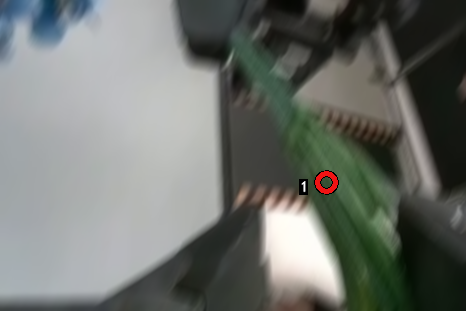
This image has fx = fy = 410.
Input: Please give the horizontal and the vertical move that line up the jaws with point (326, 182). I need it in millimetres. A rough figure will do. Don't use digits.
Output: Left by two millimetres / up by thirteen millimetres
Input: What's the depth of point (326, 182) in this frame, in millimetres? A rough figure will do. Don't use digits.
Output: One hundred two millimetres
